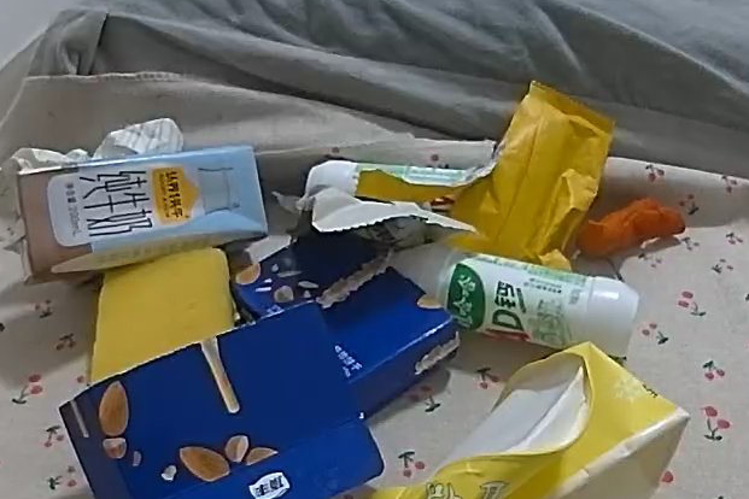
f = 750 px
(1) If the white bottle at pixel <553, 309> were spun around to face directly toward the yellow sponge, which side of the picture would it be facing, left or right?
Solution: Left.
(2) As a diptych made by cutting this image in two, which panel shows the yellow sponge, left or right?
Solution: Left.
